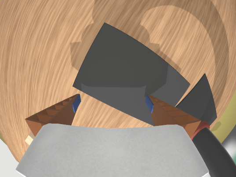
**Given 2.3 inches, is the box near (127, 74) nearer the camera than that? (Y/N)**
N

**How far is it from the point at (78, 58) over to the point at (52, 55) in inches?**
2.1 inches

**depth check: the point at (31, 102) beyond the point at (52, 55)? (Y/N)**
Y

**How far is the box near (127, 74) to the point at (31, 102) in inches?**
9.2 inches

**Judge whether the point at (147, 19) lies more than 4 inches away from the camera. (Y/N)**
Y

